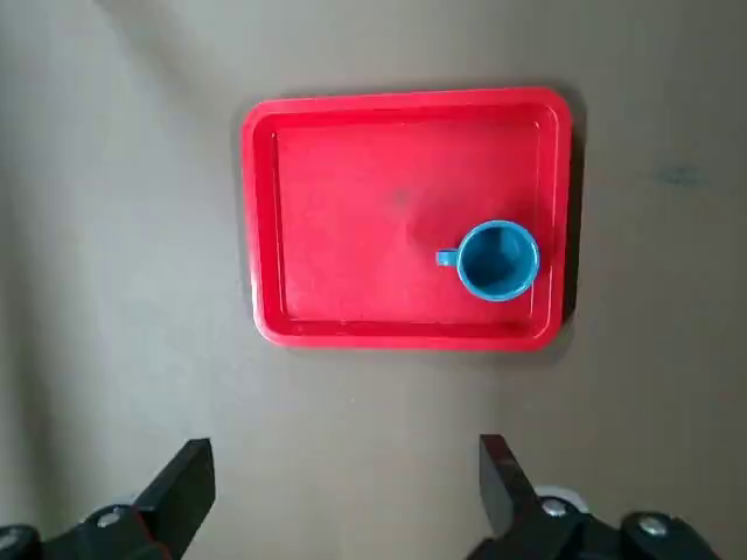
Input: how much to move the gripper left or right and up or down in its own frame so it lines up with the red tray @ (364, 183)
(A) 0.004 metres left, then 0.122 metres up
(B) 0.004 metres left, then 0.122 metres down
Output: A
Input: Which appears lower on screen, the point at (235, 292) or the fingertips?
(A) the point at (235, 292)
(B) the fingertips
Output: B
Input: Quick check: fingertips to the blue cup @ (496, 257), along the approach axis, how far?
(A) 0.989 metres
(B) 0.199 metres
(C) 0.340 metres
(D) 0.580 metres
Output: C
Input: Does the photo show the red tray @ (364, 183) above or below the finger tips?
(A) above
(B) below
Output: A
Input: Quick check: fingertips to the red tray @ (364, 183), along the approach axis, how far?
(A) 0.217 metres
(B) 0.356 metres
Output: B
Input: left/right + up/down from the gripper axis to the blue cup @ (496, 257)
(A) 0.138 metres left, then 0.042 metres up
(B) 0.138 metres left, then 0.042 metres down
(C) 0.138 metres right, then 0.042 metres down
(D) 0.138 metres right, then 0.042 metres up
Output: D
